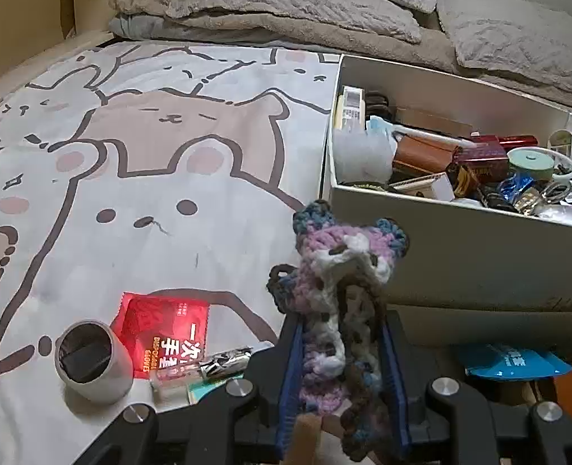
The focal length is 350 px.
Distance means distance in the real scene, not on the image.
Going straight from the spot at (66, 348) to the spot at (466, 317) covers 241 mm.
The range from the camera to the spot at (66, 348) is 167 mm.
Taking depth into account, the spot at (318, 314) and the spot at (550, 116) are 408 mm apart.
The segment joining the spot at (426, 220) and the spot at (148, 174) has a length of 298 mm.
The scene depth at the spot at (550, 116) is 313 mm.
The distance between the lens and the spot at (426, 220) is 143 mm.
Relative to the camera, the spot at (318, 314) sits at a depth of 109 mm.
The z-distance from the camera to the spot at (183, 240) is 277 mm.
